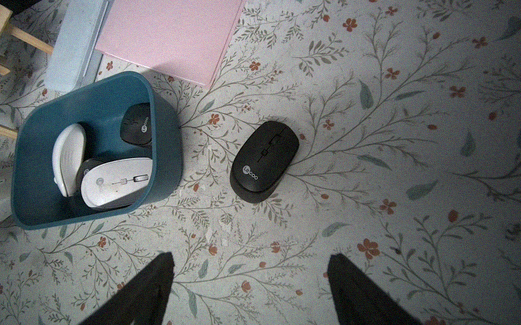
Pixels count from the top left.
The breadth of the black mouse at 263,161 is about 6 centimeters.
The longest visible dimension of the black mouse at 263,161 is 10 centimeters.
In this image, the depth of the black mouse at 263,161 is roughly 21 centimeters.
